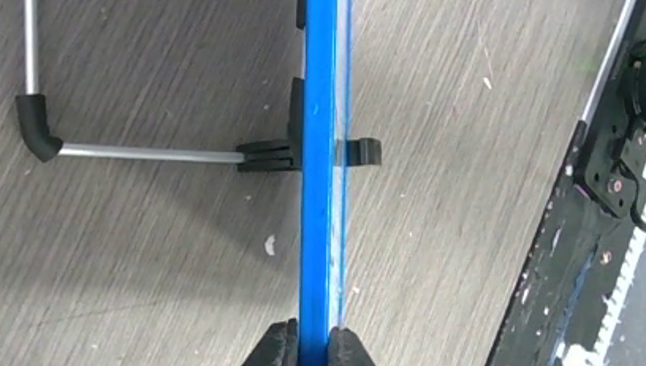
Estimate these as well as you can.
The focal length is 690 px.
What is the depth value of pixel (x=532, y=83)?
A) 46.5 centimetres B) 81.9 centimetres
A)
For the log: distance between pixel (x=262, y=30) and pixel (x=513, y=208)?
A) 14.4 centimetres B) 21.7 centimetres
B)
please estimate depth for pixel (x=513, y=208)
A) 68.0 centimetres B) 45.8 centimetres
B)
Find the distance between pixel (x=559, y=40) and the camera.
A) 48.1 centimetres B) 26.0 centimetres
A)
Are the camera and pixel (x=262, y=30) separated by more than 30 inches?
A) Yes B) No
B)
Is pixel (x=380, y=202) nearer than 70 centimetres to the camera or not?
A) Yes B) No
A)
